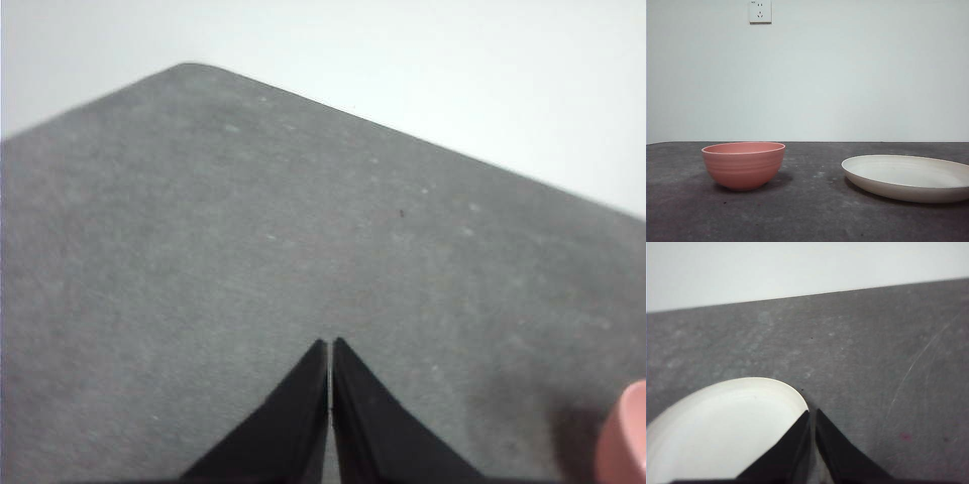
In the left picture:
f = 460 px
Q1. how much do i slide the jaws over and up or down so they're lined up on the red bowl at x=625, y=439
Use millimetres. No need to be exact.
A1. Right: 149 mm, down: 105 mm

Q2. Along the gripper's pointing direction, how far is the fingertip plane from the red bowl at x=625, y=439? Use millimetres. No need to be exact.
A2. 79 mm

